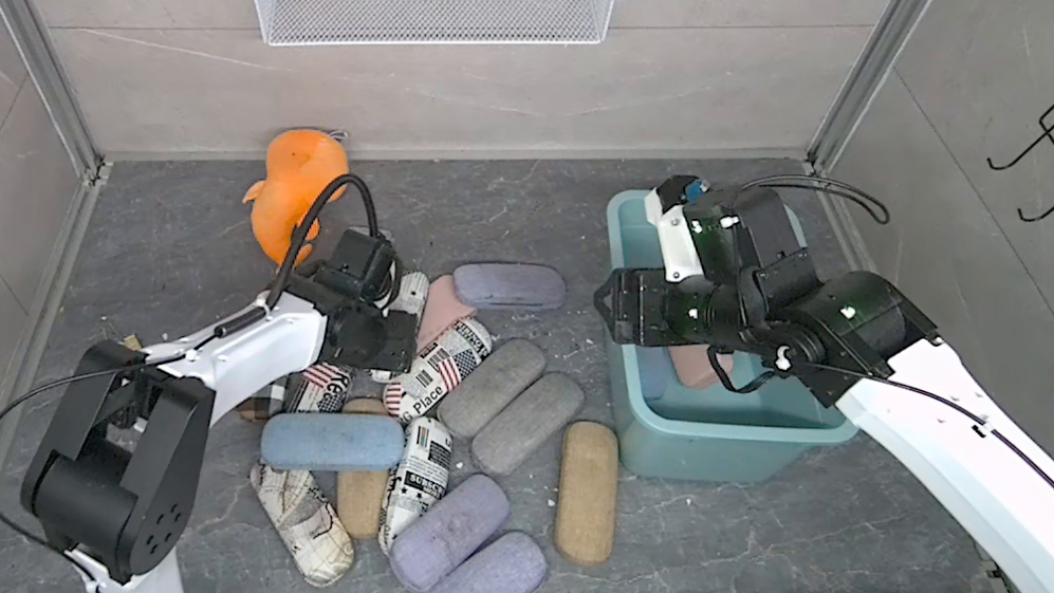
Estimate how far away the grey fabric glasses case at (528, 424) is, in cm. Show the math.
Edges: (480, 466), (577, 381)
Real size ≈ 16.2 cm
Apparent size = √((577 − 480)² + (466 − 381)²) = 129 px
Focal length ≈ 770 px
Distance from the camera = focal length × real size ÷ apparent size = 770 × 16.2 ÷ 129 = 96.7 cm
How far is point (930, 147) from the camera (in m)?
1.034
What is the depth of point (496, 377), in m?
0.946
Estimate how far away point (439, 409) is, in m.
0.931
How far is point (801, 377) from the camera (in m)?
0.504
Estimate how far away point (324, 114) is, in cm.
120.3
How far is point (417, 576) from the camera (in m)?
0.770
